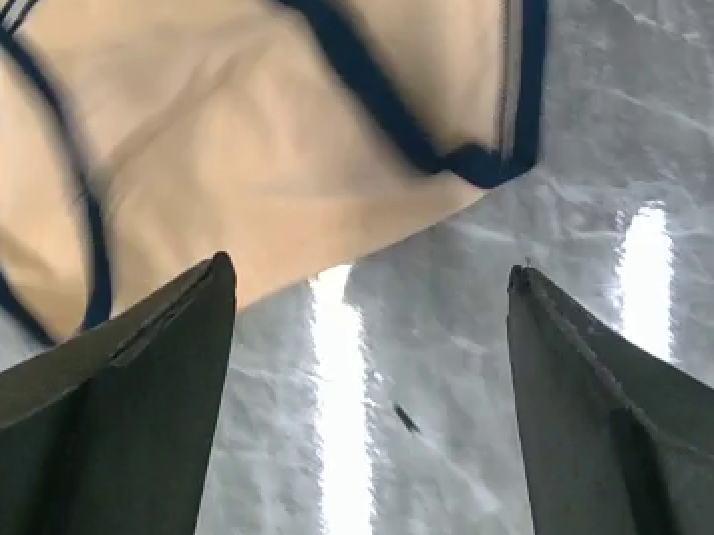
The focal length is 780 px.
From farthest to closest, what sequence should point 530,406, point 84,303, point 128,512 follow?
point 84,303, point 530,406, point 128,512

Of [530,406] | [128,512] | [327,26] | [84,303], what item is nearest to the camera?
[128,512]

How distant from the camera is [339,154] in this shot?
24.9 cm

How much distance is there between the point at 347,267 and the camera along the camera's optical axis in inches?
10.01

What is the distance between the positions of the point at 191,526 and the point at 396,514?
0.479 ft

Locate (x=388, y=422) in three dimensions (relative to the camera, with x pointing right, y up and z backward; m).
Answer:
(0.011, -0.050, -0.260)

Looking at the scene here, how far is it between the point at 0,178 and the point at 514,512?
0.203m

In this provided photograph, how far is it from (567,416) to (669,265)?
0.522ft

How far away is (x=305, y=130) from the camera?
249mm

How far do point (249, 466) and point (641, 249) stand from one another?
14.7 cm

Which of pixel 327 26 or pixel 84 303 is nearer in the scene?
pixel 327 26

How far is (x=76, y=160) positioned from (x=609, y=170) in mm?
174

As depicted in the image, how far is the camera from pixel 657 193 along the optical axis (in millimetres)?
237

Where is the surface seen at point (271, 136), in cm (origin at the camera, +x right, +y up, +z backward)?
(-2.7, 4.3, -25.1)

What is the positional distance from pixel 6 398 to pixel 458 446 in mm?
192

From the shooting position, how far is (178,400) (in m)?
0.119

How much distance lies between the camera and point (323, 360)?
0.853 feet

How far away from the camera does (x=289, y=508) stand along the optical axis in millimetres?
270

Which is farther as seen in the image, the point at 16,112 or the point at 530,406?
the point at 16,112

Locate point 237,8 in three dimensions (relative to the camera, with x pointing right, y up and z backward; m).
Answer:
(-0.038, 0.083, -0.246)

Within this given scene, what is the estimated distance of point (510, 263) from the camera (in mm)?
247

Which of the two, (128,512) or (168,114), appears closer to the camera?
(128,512)

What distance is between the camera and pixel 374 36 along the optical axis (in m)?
0.241
